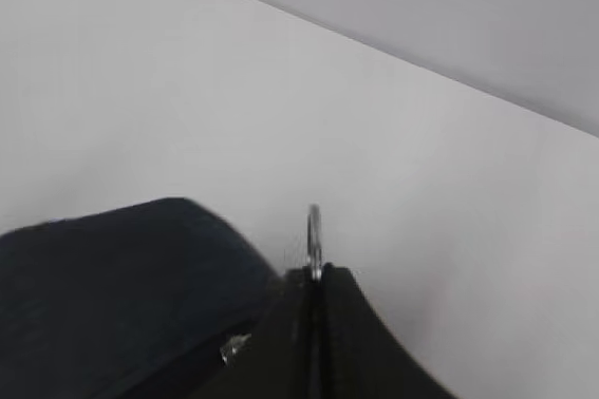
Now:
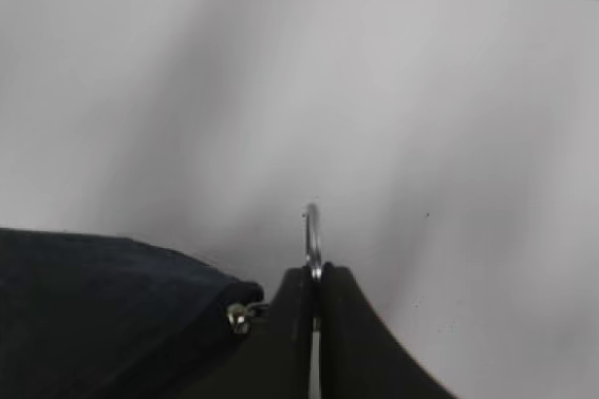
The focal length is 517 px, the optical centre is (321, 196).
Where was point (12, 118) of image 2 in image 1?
[108, 173]
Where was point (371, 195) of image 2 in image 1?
[397, 269]
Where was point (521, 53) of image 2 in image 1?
[518, 175]
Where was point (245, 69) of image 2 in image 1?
[304, 158]
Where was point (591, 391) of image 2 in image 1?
out of view
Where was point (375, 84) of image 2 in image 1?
[405, 184]
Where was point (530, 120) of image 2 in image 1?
[524, 226]
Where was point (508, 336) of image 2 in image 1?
[502, 393]
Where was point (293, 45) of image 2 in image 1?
[342, 146]
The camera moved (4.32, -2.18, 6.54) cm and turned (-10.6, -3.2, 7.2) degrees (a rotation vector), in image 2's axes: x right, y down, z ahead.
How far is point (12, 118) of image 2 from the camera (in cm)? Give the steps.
Same point in image 1: (108, 173)
Lens distortion: small
Corrected for the turn = (108, 173) rotated by (10.6, 3.2, -7.2) degrees = (130, 102)
Shift in x = 130 − 12 = 118 px
Pixels from centre = 130 − 321 = -191 px
Depth = (focal length × move right − pixels from centre × move ahead) / shift = (517 × 4.32 − (-191) × 6.54) / 118 = (2233.44 − (-1249.14)) / 118 = 3482.58 / 118 = 29.5 cm
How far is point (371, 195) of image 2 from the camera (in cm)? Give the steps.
Same point in image 1: (397, 269)
Lens distortion: small
Corrected for the turn = (397, 269) rotated by (10.6, 3.2, -7.2) degrees = (429, 161)
Shift in x = 429 − 371 = 58 px
Pixels from centre = 429 − 321 = 108 px
Depth = (focal length × move right − pixels from centre × move ahead) / shift = (517 × 4.32 − 108 × 6.54) / 58 = (2233.44 − 706.32) / 58 = 1527.12 / 58 = 26.3 cm
